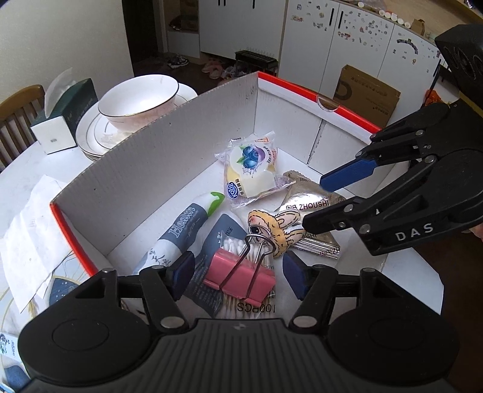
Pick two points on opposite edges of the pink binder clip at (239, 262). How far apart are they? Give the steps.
Real size ≈ 4.9 cm
Edge pixels: (215, 252), (274, 277)
Size in pixels = √((274 - 215)² + (277 - 252)²) = 64 px
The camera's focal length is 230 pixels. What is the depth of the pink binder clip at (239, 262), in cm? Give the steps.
Distance from the camera = focal length × real size / size in pixels = 230 × 4.9 / 64 = 17.6 cm
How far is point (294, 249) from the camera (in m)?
0.23
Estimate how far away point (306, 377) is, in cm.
3.8
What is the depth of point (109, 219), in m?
0.20
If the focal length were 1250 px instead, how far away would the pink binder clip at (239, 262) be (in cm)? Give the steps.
Distance from the camera = focal length × real size / size in pixels = 1250 × 4.9 / 64 = 95.7 cm
